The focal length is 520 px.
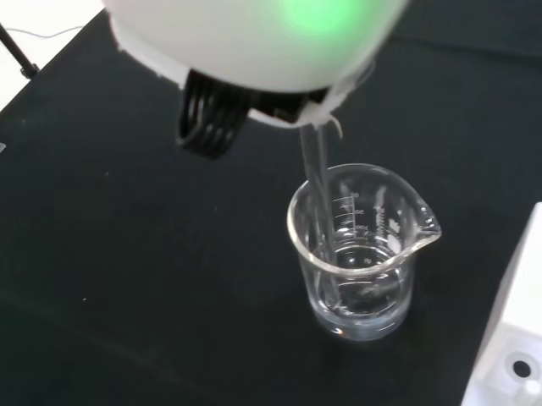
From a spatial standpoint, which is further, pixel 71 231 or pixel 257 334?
pixel 71 231

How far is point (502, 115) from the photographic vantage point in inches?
16.09

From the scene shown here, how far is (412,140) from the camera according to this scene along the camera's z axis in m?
0.41

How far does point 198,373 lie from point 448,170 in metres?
0.23

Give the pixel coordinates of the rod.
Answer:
(318,181)

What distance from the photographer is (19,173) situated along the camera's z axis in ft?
1.49

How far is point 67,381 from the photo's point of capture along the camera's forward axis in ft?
1.10

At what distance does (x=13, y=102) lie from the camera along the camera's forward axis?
514 mm

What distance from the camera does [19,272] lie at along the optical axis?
0.39 m

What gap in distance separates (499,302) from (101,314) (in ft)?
0.84

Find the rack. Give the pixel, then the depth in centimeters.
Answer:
(512, 339), 23.7 centimeters

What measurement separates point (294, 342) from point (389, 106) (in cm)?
21.7

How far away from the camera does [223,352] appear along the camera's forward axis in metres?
0.33

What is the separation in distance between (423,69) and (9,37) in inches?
34.63

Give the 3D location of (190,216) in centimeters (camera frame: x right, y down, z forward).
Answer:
(-6.4, 1.0, 39.8)

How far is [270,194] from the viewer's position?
1.310 feet

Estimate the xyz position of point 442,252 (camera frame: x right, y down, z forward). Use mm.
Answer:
(113, 33, 348)

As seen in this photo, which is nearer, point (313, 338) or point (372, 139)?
point (313, 338)

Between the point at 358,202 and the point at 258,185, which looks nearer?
the point at 358,202
